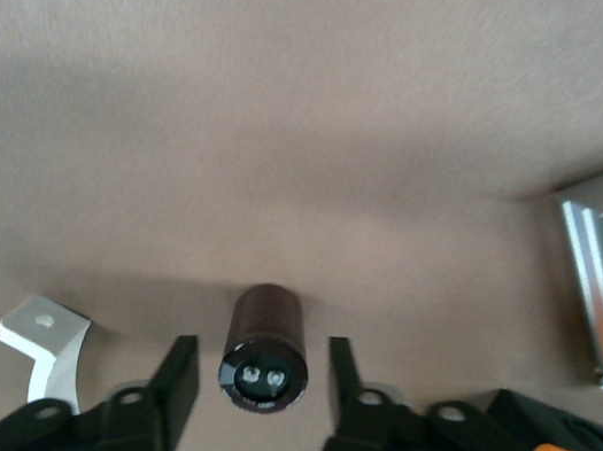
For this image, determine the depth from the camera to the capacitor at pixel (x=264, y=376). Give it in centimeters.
14.7

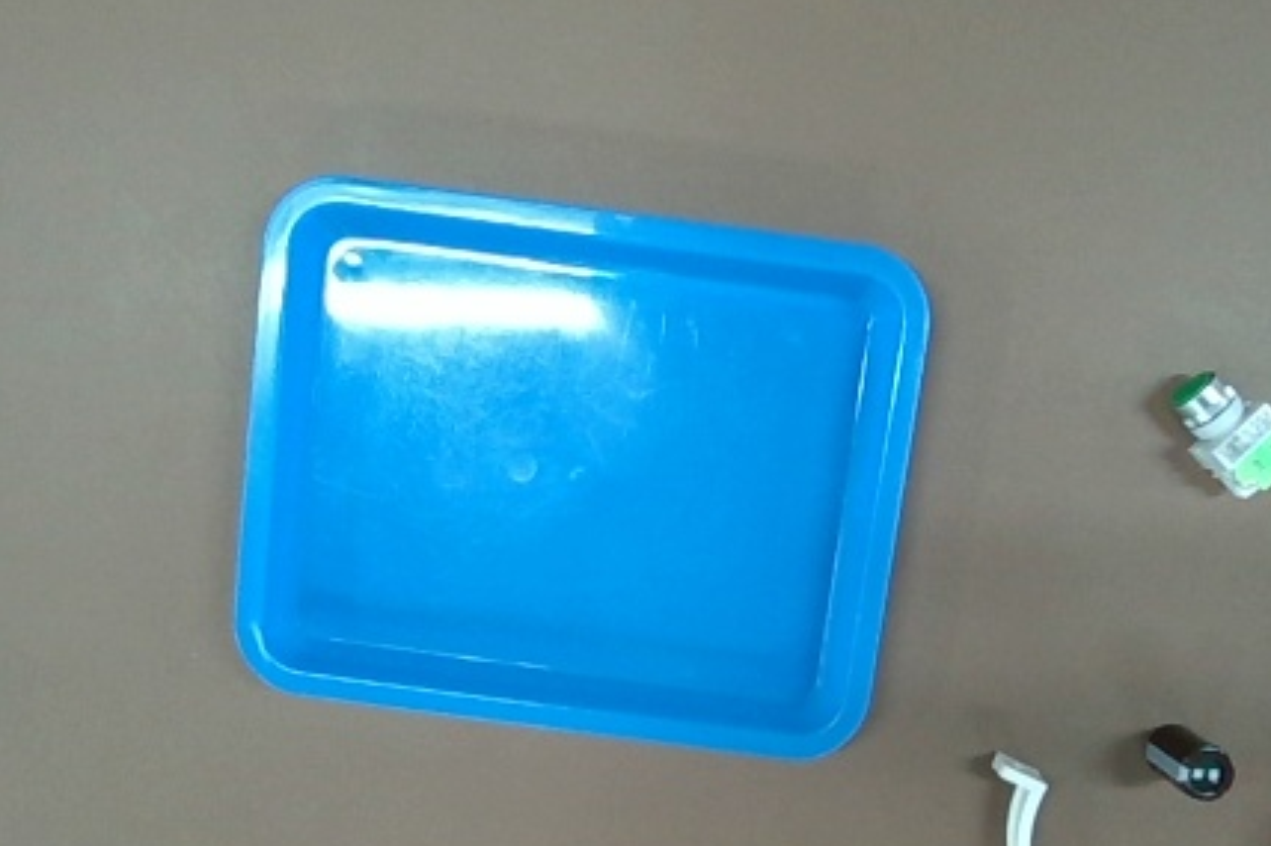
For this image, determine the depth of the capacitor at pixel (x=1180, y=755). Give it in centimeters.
59.4

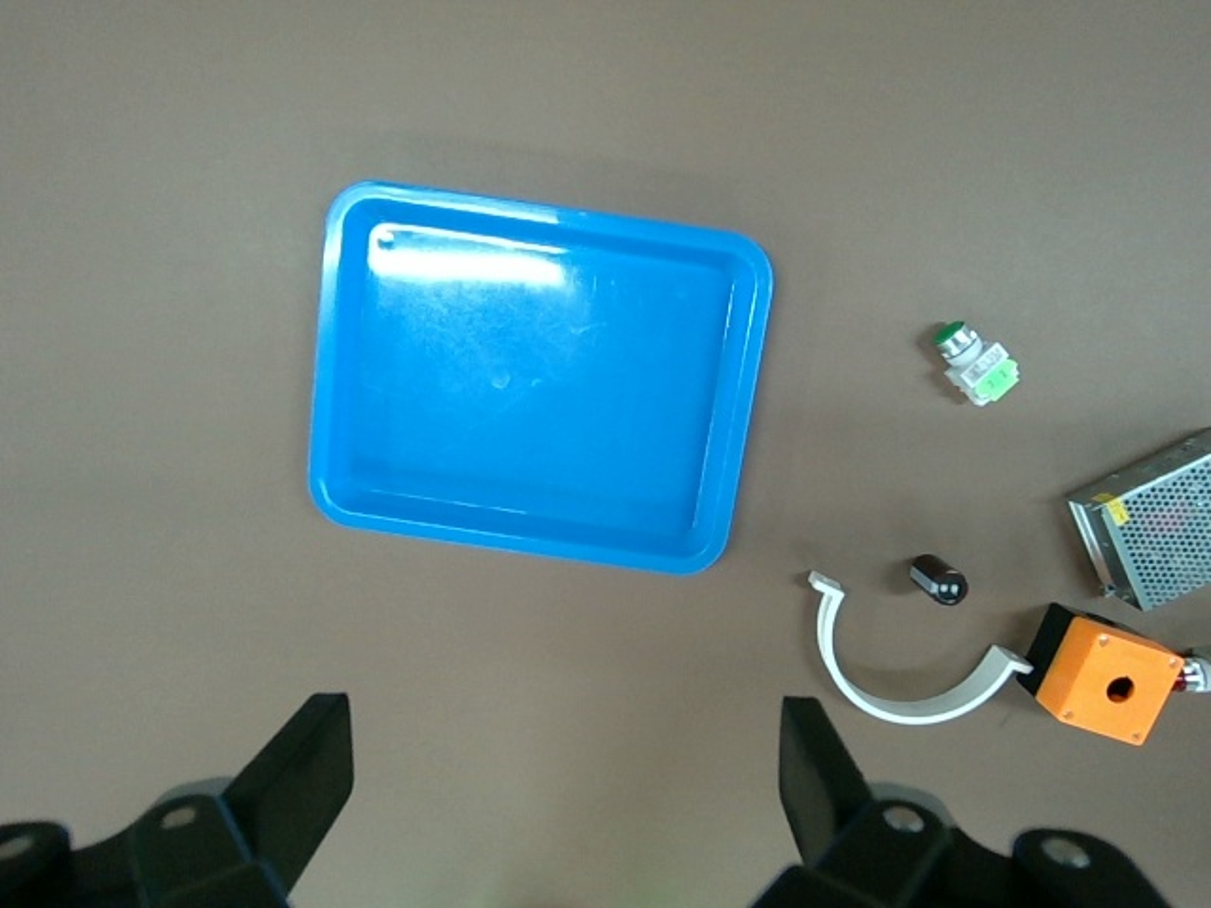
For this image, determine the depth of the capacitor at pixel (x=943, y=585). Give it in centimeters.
56.3

